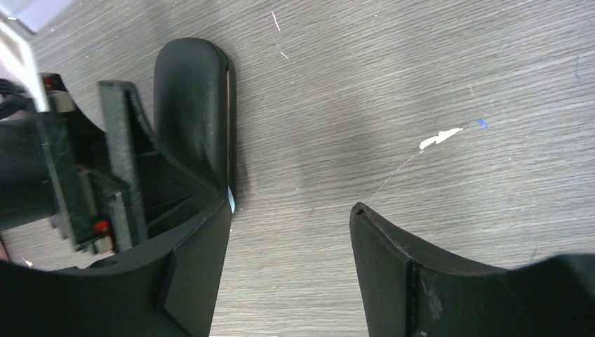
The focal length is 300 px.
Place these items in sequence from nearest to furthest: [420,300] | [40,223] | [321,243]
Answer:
[420,300] → [321,243] → [40,223]

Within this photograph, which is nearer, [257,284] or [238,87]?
[238,87]

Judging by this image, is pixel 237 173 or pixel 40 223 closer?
pixel 237 173

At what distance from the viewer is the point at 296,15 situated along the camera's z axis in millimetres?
226

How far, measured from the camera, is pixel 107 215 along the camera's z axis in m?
0.171

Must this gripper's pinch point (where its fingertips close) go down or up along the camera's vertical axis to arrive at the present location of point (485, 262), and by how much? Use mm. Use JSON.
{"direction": "down", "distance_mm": 44}

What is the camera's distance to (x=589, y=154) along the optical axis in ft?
0.595

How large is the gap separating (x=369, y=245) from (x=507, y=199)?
14.3 cm

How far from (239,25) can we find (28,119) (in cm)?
15.8

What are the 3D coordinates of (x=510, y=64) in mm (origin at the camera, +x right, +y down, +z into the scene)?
(135, -67, 187)

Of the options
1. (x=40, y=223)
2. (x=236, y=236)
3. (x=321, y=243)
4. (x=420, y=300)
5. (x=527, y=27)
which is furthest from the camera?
(x=40, y=223)

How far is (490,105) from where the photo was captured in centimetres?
19.4

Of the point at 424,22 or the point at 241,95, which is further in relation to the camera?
the point at 241,95

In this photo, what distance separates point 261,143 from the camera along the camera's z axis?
25.2 cm

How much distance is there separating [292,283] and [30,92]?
0.716 ft

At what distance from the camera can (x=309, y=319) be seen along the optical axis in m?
0.262

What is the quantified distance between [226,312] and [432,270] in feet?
0.890

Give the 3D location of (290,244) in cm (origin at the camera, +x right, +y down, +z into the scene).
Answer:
(-0.3, 6.1, 25.7)

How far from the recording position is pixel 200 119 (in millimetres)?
237

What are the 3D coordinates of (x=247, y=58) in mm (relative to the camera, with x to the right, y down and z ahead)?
(-38, -92, 244)

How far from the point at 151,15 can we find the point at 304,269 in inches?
10.25

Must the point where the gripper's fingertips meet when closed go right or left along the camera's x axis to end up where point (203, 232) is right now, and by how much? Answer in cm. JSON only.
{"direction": "left", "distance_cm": 2.9}

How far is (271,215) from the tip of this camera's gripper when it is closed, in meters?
0.112

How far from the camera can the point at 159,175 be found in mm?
176

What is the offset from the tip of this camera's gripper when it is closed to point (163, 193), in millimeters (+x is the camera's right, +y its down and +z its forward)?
(-76, -5, 34)

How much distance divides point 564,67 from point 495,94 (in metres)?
0.037

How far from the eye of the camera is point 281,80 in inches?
9.36
